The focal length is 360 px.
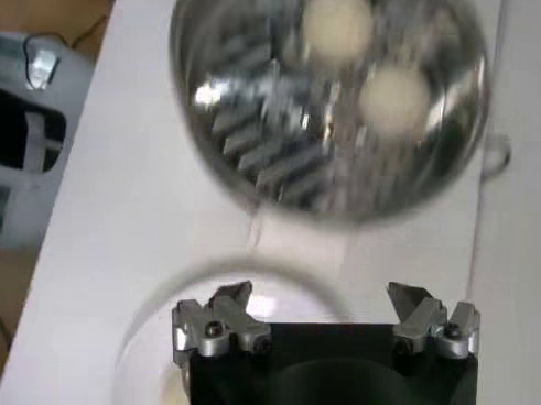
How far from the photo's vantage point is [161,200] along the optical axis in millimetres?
500

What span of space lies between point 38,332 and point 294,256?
13.10 inches

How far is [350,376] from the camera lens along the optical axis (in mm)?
129

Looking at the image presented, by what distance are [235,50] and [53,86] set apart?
2.726 feet

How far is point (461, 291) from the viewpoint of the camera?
1.703 ft

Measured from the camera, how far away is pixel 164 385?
1.524 ft

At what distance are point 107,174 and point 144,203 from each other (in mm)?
62

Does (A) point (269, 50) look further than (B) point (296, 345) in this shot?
Yes

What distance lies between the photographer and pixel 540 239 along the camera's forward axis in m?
0.53

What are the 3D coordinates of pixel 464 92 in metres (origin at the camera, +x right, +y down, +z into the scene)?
(0.185, -0.105, 0.328)

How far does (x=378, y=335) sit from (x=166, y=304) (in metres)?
0.36

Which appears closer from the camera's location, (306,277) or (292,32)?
(292,32)

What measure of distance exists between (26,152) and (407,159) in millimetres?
940

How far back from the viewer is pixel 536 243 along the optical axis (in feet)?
1.74

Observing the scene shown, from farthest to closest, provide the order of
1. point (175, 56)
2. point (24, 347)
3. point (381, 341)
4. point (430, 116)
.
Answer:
1. point (24, 347)
2. point (430, 116)
3. point (175, 56)
4. point (381, 341)

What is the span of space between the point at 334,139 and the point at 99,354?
394 mm

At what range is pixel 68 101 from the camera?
0.99 meters

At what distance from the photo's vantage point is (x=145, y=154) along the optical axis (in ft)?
1.66

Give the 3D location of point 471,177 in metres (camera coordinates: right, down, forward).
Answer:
(0.316, -0.039, 0.540)

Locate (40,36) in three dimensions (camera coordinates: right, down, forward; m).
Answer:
(-0.630, -0.456, 1.051)

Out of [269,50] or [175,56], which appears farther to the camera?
[269,50]

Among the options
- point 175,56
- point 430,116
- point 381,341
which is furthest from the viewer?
point 430,116

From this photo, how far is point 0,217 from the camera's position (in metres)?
0.93
